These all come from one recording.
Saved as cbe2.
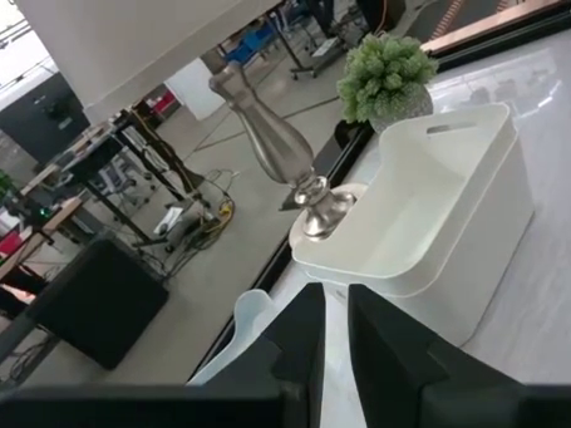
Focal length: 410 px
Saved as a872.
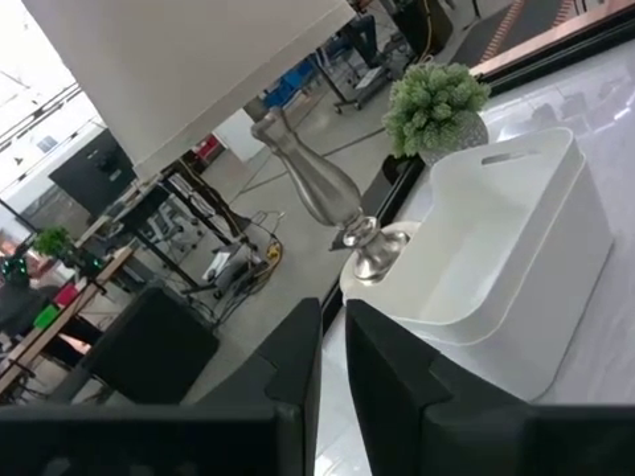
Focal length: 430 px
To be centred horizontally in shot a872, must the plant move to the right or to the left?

left

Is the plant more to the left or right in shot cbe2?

right

